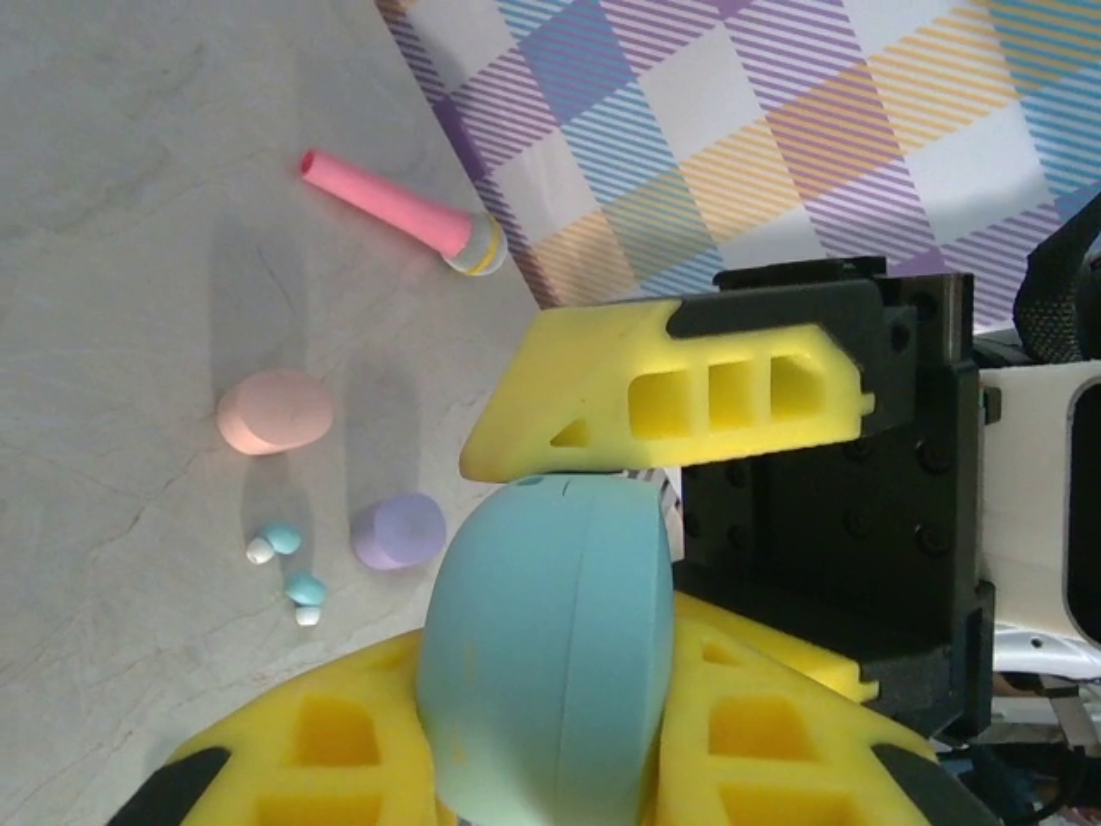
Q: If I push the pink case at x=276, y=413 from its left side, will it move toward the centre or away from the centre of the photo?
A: toward the centre
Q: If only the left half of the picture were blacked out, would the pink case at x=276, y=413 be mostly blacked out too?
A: yes
